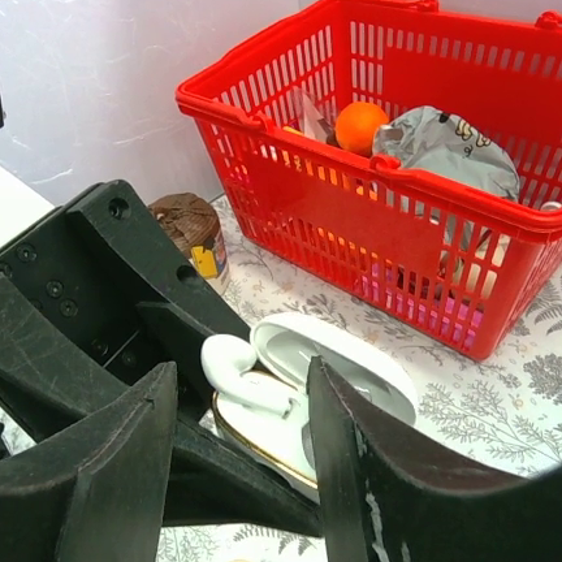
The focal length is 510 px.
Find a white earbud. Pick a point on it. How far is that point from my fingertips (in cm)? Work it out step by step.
Where the fingertips would meet: at (242, 374), depth ≈ 14.9 cm
White earbud: at (228, 355), depth ≈ 15.8 cm
Ahead = object depth − fingertip depth = 15.8 − 14.9 = 0.9 cm
Right of the fingertips ≈ -0.5 cm
Down from the fingertips ≈ -0.5 cm
Straight-line distance = √(ahead² + right² + down²) = √(0.9² + (-0.5)² + (-0.5)²) = 1.1 cm
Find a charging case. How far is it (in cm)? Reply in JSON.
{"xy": [286, 338], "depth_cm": 14.9}
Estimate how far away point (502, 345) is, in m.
0.575
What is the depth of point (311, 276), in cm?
69.6
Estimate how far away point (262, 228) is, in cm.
69.8
